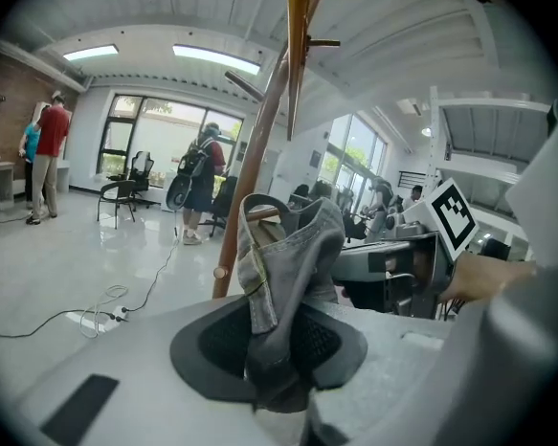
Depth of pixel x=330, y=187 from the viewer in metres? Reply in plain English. Roughly 3.94 m.
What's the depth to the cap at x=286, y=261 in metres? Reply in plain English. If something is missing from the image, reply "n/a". Roughly 0.09 m from the viewpoint.
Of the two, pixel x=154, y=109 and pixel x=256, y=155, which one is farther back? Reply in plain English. Pixel x=154, y=109, I'd say.
